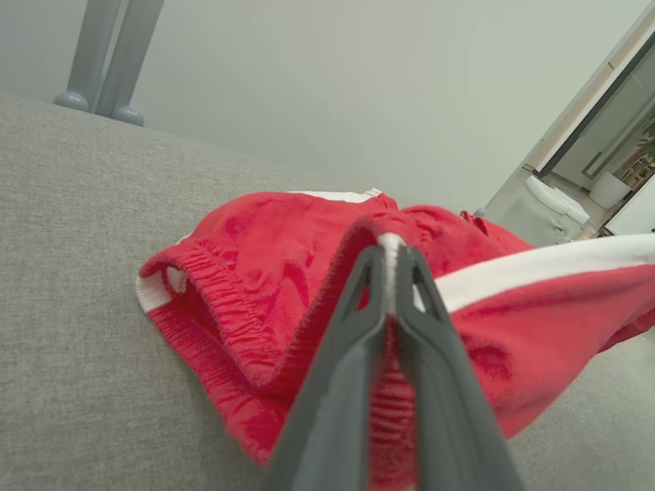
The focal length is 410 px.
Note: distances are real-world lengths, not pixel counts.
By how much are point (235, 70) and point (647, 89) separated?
4441mm

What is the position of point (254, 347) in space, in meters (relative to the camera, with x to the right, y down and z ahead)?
(-0.029, 0.041, 0.172)

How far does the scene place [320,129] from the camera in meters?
0.788

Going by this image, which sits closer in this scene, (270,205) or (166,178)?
(270,205)

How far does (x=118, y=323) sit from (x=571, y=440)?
330mm

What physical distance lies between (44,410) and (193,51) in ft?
1.907

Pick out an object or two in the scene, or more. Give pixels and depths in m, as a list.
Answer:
- open doorway [648, 92]: 3.494 m

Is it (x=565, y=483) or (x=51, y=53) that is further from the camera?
(x=51, y=53)

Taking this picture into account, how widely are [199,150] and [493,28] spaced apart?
2.276 feet

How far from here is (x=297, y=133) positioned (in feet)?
2.552

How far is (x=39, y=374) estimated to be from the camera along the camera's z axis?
16.5 centimetres

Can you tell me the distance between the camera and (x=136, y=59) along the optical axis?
59.6 centimetres

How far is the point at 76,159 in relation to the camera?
0.276 m

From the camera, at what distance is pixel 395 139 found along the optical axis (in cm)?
87.8

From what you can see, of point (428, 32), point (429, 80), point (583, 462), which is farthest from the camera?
point (429, 80)

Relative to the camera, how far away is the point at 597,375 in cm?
41.8

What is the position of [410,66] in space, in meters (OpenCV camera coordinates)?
(0.160, -0.345, 0.766)

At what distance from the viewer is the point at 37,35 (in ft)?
1.753
